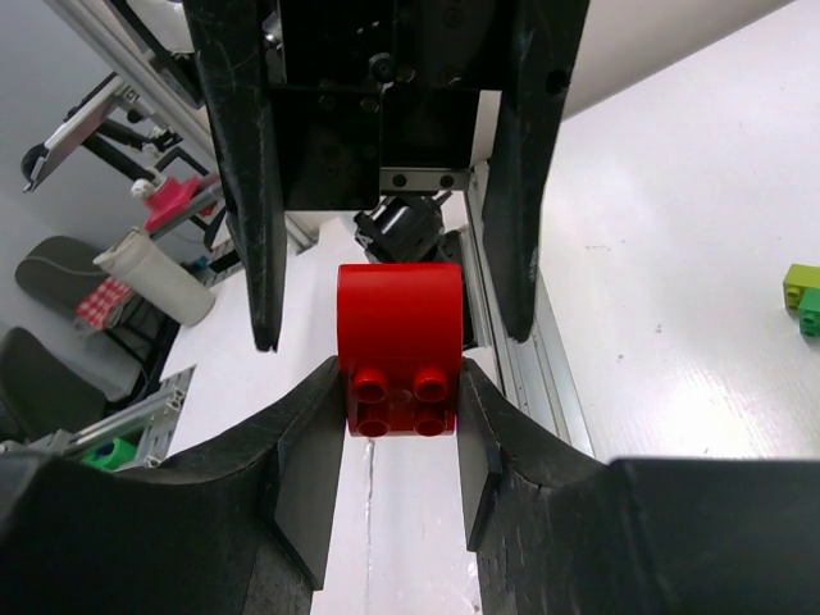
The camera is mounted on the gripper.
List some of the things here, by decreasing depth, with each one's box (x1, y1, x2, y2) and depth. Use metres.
- dark office chair: [15, 236, 109, 319]; 2.428 m
- red checkered cloth: [76, 277, 135, 331]; 2.371 m
- dark office chair: [0, 328, 106, 441]; 1.668 m
- red plastic object: [144, 176, 201, 232]; 1.344 m
- white trash bin: [94, 228, 215, 325]; 0.819 m
- bright green plastic object: [82, 438, 136, 472]; 0.757 m
- red plastic object: [337, 264, 463, 437]; 0.126 m

